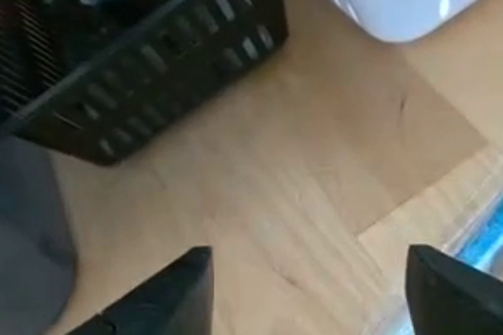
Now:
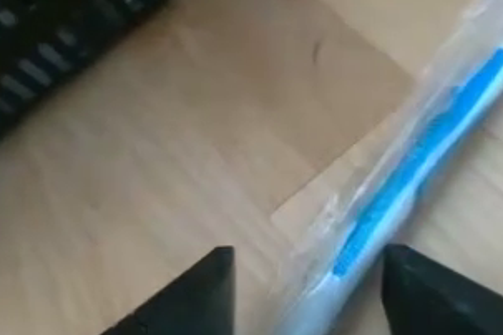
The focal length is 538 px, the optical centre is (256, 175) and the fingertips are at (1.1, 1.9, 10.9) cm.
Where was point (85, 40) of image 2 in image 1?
[212, 80]
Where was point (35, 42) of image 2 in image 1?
[176, 81]
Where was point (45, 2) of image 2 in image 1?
[190, 53]
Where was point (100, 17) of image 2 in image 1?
[226, 63]
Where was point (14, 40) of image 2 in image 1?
[161, 80]
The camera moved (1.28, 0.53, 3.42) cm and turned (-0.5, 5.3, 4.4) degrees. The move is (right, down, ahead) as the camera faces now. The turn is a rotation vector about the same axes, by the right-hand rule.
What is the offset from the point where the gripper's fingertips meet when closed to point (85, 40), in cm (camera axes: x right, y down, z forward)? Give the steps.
Same point in image 1: (212, 80)
Lens distortion: small
Corrected for the turn = (212, 80) rotated by (0.5, -5.3, -4.4) degrees = (154, 80)
Shift in x = 154 - 85 = 69 px
Pixels from centre = 154 - 256 = -102 px
Depth = (focal length * move right - pixels from centre * move ahead) / shift = (538 * 1.28 - (-102) * 3.42) / 69 = (688.64 - (-348.84)) / 69 = 1037.48 / 69 = 15.0 cm
Right of the camera = (x - centre x) * depth / focal length = (85 - 256) * 15.0 / 538 = -4.8 cm
Down from the camera = (y - centre y) * depth / focal length = (40 - 175) * 15.0 / 538 = -3.8 cm
Offset = (right, down, depth) - fingertips = (-4.8, -3.8, 15.0) - (1.1, 1.9, 10.9) = (-5.9, -5.7, 4.1) cm
Is that point where the fingertips would close? no
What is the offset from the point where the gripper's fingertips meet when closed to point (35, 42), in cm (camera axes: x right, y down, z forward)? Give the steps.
Same point in image 1: (176, 81)
Lens distortion: small
Corrected for the turn = (176, 81) rotated by (0.5, -5.3, -4.4) degrees = (117, 83)
Shift in x = 117 - 35 = 82 px
Pixels from centre = 117 - 256 = -139 px
Depth = (focal length * move right - pixels from centre * move ahead) / shift = (538 * 1.28 - (-139) * 3.42) / 82 = (688.64 - (-475.38)) / 82 = 1164.02 / 82 = 14.2 cm
Right of the camera = (x - centre x) * depth / focal length = (35 - 256) * 14.2 / 538 = -5.8 cm
Down from the camera = (y - centre y) * depth / focal length = (42 - 175) * 14.2 / 538 = -3.5 cm
Offset = (right, down, depth) - fingertips = (-5.8, -3.5, 14.2) - (1.1, 1.9, 10.9) = (-6.9, -5.4, 3.3) cm
Is that point where the fingertips would close? no
